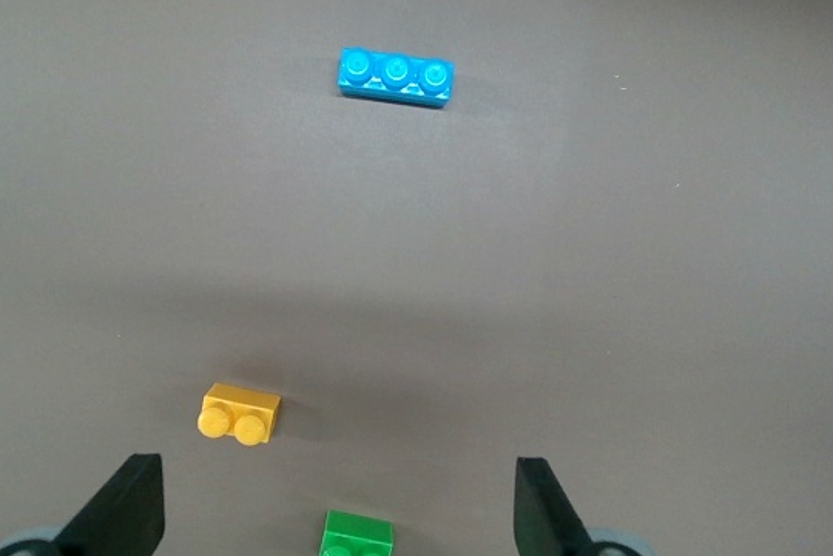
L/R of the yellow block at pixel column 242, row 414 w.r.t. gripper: left
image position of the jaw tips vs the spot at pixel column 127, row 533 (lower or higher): higher
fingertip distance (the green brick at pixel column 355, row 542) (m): 0.418
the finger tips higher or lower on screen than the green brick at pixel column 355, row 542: higher
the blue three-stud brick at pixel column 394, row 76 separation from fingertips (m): 0.377
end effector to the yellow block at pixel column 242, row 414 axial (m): 0.346
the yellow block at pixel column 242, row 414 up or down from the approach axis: down
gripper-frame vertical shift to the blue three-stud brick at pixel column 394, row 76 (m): 0.169 up
